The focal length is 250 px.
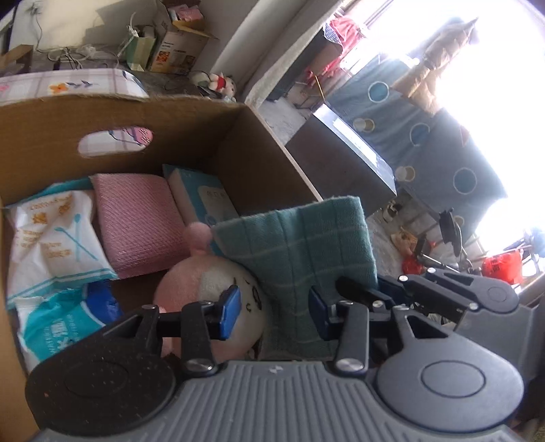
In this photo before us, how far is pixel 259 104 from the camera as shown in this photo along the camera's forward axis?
5.512 ft

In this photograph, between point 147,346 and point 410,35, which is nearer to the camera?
point 147,346

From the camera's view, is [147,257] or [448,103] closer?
[147,257]

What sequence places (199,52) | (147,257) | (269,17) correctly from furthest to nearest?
(199,52)
(269,17)
(147,257)

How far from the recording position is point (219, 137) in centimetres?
26.8

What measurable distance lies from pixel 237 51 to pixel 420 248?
1.591 metres

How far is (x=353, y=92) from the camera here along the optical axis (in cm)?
202.9

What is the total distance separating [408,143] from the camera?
1.819 meters

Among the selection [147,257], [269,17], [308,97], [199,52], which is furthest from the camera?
[308,97]

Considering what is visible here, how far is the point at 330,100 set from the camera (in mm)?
2208

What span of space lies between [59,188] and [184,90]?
144.6 cm

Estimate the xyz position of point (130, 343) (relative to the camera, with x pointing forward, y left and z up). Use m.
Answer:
(0.063, 0.044, -0.033)

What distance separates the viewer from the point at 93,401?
38 millimetres

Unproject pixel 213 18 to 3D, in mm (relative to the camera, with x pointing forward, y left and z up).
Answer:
(1143, 391, 1358)

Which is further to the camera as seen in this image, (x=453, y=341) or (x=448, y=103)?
(x=448, y=103)

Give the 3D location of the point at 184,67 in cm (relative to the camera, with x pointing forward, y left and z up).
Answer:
(133.2, 59.5, 109.2)

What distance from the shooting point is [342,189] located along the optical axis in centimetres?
122.7

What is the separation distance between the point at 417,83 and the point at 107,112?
1.761 m

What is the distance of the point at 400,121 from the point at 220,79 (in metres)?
1.472

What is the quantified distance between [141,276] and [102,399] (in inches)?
5.96

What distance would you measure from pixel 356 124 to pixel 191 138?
7.184ft

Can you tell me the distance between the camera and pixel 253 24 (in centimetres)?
107.3

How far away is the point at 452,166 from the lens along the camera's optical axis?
1.600m
